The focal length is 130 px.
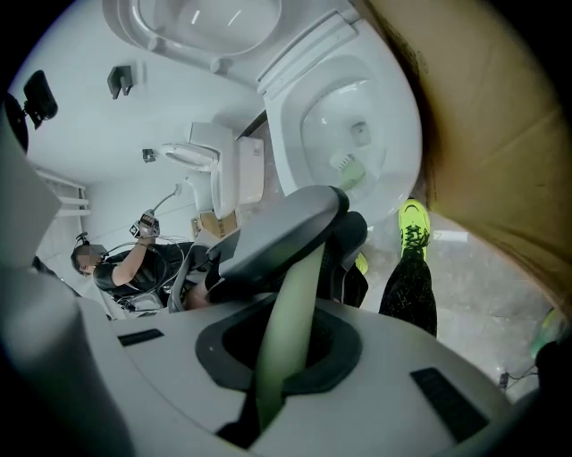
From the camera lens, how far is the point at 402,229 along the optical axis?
0.43m

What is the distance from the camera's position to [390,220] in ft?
1.72

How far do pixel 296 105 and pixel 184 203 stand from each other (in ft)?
9.92

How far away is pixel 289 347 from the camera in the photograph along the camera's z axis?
6.1 centimetres

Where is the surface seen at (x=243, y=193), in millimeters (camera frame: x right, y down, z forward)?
(-373, -311, 1215)

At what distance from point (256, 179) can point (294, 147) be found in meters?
0.95

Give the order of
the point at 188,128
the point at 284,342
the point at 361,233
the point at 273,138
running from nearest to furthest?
the point at 284,342 < the point at 361,233 < the point at 273,138 < the point at 188,128

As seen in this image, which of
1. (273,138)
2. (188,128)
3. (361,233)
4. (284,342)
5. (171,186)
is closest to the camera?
(284,342)

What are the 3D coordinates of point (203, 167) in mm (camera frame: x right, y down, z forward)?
(-754, -558, 1106)

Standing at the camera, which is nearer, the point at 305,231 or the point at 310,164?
the point at 305,231

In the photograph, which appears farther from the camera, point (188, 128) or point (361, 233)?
point (188, 128)

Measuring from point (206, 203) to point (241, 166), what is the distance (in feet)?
4.82

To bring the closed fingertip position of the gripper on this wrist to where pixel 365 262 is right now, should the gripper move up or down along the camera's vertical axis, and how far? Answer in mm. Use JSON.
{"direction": "down", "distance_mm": 129}

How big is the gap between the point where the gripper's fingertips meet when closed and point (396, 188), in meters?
0.23

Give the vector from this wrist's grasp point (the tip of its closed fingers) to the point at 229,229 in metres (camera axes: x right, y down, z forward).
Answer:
(-0.787, -0.003, 1.795)

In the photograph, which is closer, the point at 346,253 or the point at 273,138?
the point at 346,253

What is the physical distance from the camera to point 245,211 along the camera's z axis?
5.559ft

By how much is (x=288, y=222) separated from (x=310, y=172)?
1.166ft

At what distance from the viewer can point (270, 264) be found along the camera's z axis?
0.306 ft

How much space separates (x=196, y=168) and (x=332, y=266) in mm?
1458

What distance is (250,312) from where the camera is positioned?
0.227ft

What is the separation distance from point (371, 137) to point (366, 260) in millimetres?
561

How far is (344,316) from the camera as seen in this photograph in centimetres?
6.3

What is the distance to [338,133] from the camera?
1.436 feet

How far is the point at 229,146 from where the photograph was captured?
0.96 meters

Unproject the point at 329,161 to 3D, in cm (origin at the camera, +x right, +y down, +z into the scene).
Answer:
(16.6, -23.8, 44.9)

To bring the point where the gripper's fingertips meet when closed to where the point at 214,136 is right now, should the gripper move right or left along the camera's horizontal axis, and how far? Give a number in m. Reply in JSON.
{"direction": "left", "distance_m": 0.523}
